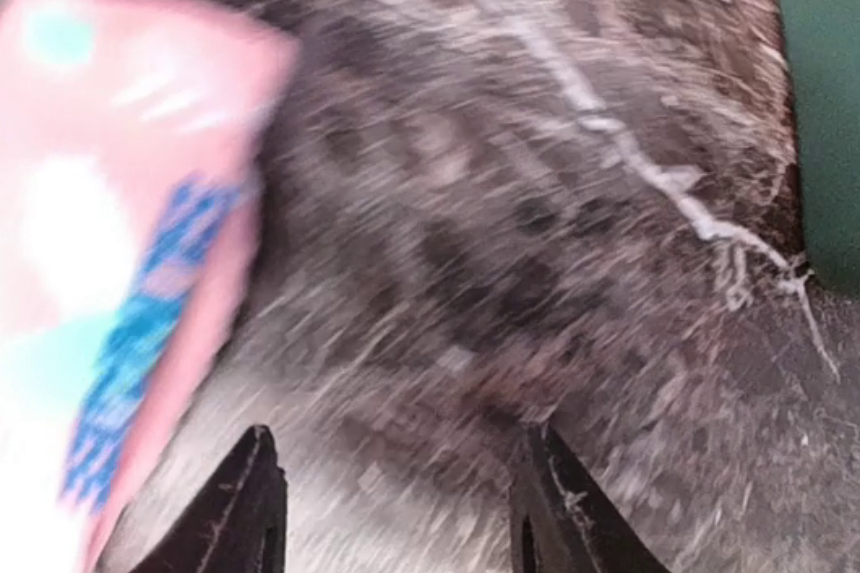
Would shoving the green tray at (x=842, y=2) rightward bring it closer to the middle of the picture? No
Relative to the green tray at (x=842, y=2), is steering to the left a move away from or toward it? Away from
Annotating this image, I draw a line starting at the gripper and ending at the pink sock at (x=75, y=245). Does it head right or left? Left
